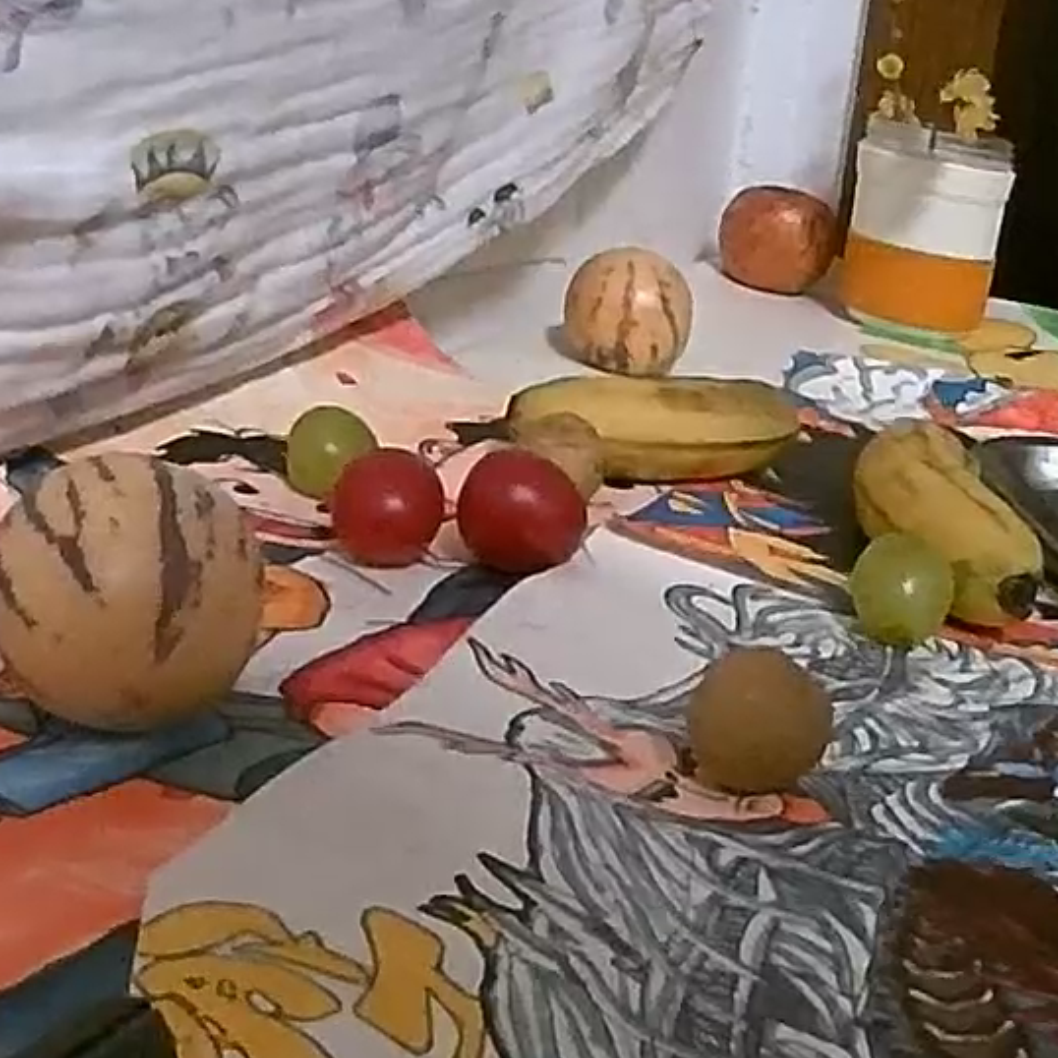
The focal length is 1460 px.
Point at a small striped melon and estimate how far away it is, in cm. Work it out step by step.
Pixel: (630, 311)
Edge pixels: (563, 296), (691, 326)
Apparent size = sqrt((691 - 563)^2 + (326 - 296)^2) = 131 px
Actual size ≈ 5.3 cm
Distance = focal length * actual size / apparent size = 1460 * 5.3 / 131 = 59.1 cm
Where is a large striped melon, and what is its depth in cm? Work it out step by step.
Pixel: (122, 590)
Edge pixels: (104, 730), (139, 453)
Apparent size = sqrt((139 - 104)^2 + (730 - 453)^2) = 279 px
Actual size ≈ 5.0 cm
Distance = focal length * actual size / apparent size = 1460 * 5.0 / 279 = 26.2 cm
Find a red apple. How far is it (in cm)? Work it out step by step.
Pixel: (777, 236)
Edge pixels: (716, 228), (836, 252)
Apparent size = sqrt((836 - 716)^2 + (252 - 228)^2) = 122 px
Actual size ≈ 6.7 cm
Distance = focal length * actual size / apparent size = 1460 * 6.7 / 122 = 80.2 cm
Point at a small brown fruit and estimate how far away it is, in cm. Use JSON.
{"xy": [758, 718], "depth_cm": 27.0}
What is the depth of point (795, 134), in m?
0.825
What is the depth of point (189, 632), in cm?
24.5
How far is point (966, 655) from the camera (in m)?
0.360
